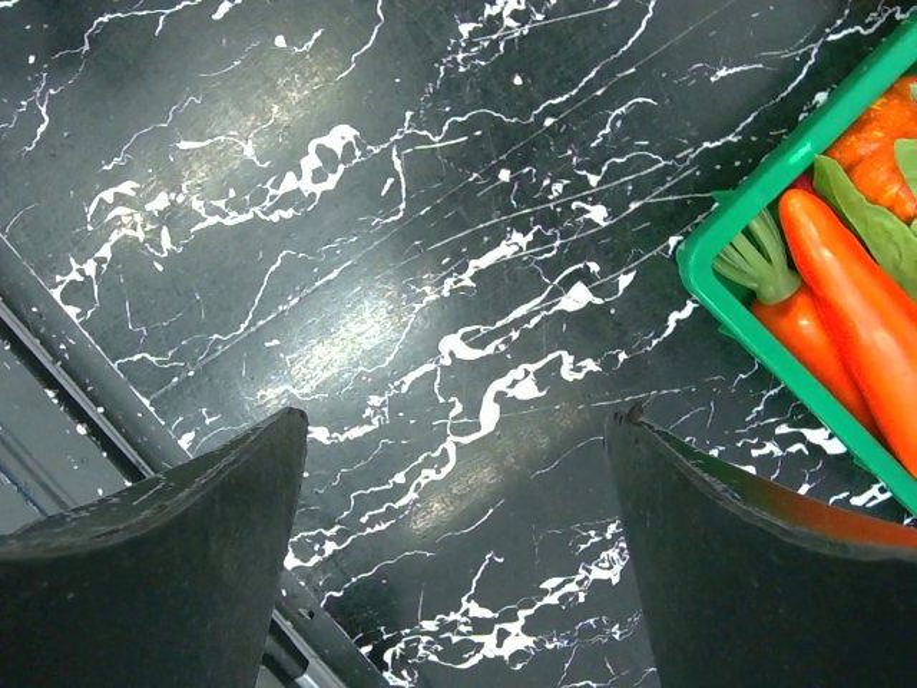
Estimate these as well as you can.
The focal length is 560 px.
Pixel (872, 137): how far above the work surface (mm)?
~56 mm
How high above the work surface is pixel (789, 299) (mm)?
~37 mm
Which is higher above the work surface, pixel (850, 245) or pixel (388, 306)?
pixel (850, 245)
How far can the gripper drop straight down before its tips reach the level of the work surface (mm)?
~184 mm
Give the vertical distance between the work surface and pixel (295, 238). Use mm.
~0 mm
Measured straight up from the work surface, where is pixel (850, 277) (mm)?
~70 mm
